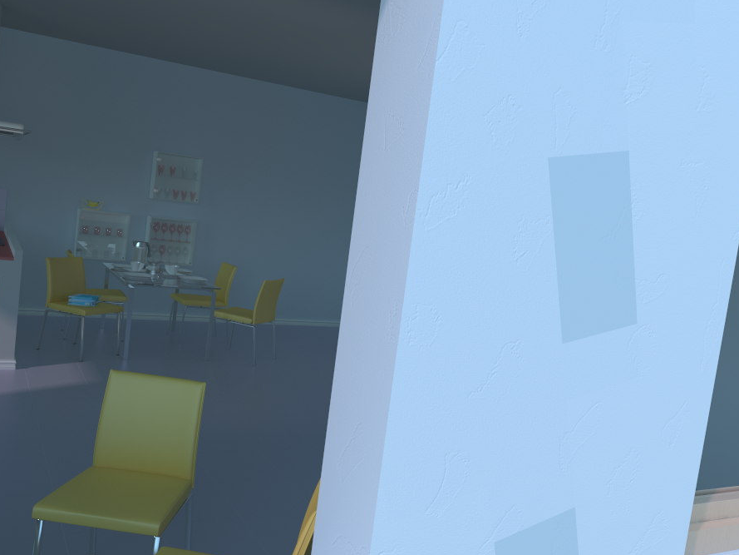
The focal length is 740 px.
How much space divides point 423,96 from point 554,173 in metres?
0.27

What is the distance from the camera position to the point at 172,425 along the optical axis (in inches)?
102

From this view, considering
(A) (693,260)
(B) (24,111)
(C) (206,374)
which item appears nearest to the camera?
(A) (693,260)

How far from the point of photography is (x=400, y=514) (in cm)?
117

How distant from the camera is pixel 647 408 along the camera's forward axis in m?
1.40

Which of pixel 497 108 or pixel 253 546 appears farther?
pixel 253 546

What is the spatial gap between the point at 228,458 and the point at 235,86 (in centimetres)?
459

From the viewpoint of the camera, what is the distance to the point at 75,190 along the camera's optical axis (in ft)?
22.4

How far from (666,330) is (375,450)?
0.63 m

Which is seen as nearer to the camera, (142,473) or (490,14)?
(490,14)

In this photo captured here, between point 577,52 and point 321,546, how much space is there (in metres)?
0.95

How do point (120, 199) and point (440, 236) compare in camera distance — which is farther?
point (120, 199)

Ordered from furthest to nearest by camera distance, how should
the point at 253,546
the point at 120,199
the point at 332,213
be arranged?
the point at 332,213 > the point at 120,199 > the point at 253,546

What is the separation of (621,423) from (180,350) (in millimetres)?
5199

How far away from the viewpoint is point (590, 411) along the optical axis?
133cm

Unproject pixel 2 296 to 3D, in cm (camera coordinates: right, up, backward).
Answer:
(-241, -13, -488)

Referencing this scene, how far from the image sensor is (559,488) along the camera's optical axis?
1.32 m

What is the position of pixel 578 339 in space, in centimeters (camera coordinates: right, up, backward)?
(37, -11, -129)

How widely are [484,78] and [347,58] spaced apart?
4858mm

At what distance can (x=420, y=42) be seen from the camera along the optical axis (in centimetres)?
112

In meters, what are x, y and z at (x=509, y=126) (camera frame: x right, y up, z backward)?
(0.22, 0.24, -1.16)

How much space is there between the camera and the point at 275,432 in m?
4.36

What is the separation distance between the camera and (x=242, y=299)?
7738 millimetres
